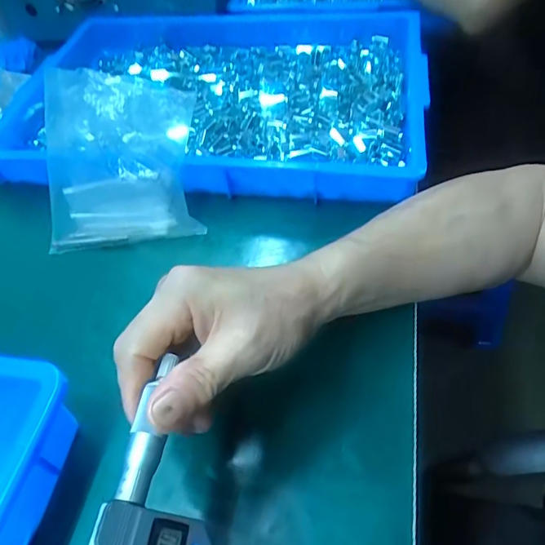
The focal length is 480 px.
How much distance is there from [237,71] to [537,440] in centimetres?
50.4

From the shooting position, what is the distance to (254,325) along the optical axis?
0.822 feet

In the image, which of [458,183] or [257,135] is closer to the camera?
[458,183]

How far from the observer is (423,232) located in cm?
33.1

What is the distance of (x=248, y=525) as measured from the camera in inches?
11.15

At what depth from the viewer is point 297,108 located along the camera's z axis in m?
0.51

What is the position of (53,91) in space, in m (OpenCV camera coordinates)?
(-0.179, -0.148, 0.393)

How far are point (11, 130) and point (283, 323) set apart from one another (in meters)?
0.41

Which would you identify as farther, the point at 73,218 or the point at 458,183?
the point at 73,218

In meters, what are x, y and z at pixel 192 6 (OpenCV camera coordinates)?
(-0.109, -0.363, 0.656)

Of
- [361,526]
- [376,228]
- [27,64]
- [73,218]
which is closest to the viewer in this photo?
[361,526]

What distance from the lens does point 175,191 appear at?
41.6 cm

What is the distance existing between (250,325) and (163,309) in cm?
4.6

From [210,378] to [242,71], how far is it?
1.446 feet

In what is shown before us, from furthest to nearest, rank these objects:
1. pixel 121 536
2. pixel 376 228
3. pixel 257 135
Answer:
pixel 257 135, pixel 376 228, pixel 121 536

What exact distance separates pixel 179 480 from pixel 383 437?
0.13 m

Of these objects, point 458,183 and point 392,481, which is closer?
point 392,481

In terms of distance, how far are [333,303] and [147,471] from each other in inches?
5.36

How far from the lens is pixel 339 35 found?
0.55 m

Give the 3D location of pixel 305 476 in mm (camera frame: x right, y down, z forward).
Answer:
(20, 125, 295)

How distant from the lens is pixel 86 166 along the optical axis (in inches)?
15.57

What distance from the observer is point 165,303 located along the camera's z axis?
0.806ft

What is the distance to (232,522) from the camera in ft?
0.93
